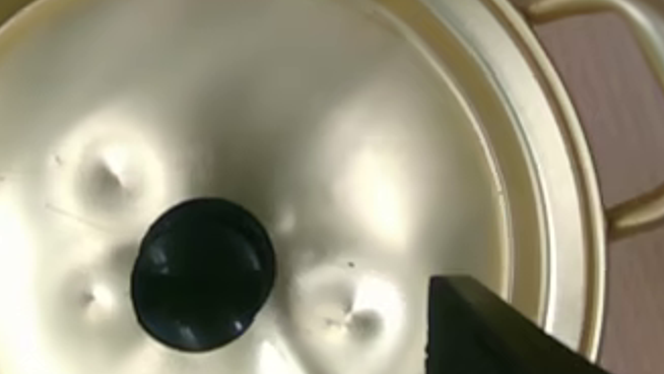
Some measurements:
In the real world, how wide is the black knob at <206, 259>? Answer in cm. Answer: It measures about 2.7 cm.
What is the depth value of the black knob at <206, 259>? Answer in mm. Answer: Roughly 154 mm from the viewpoint.
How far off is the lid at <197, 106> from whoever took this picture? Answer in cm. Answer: Maybe 17.7 cm.
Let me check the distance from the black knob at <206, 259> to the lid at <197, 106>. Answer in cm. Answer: Straight line: 3.7 cm.
